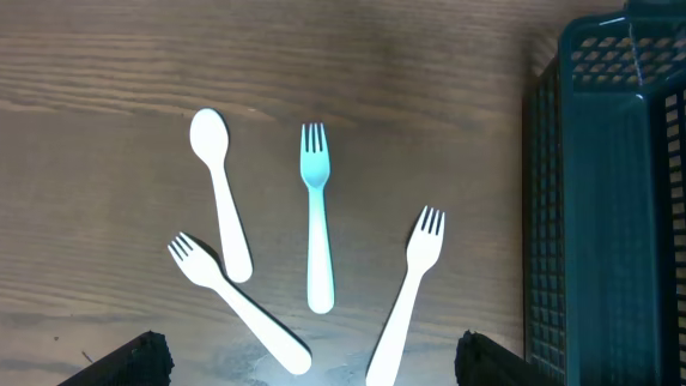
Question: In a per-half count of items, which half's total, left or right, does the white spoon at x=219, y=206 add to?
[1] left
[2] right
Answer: [1] left

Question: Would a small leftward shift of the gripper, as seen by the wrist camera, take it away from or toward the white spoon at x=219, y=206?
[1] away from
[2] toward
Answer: [2] toward

